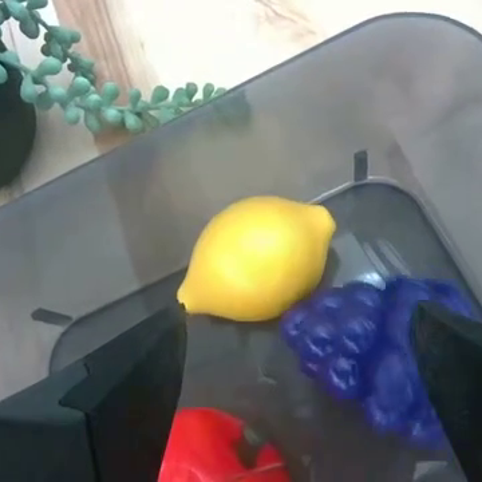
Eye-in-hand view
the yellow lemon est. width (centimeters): 5
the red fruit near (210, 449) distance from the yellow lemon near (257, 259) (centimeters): 6
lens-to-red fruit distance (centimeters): 12
